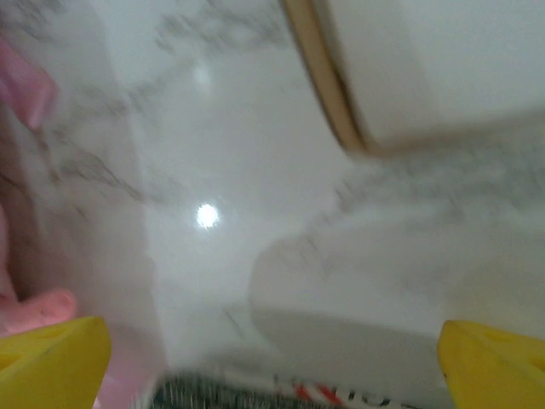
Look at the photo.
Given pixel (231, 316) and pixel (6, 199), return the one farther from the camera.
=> pixel (6, 199)
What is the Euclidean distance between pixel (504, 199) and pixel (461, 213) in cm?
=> 1.1 centimetres
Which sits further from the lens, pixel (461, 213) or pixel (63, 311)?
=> pixel (63, 311)
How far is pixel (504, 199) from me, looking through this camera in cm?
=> 9.0 centimetres
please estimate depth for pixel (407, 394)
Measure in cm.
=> 10.5 centimetres
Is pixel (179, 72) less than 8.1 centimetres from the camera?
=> no
